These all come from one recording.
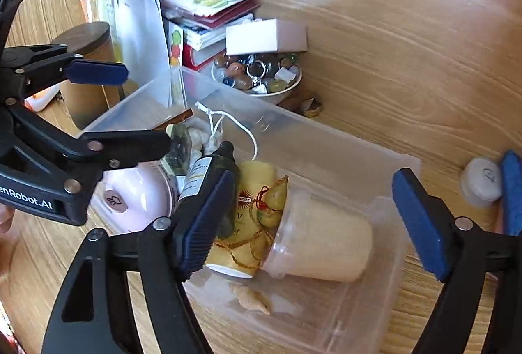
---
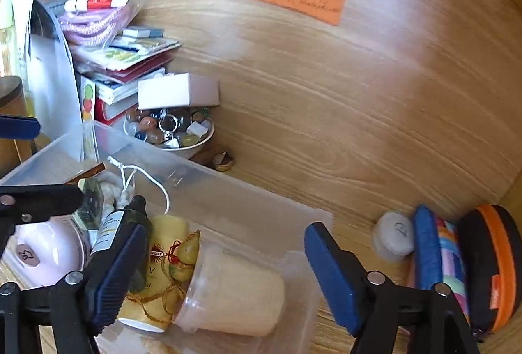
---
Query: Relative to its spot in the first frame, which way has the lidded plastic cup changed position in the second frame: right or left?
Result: left
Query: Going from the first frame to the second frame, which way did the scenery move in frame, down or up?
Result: down
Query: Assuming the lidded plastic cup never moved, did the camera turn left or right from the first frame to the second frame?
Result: right
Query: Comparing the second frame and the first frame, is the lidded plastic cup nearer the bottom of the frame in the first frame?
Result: no
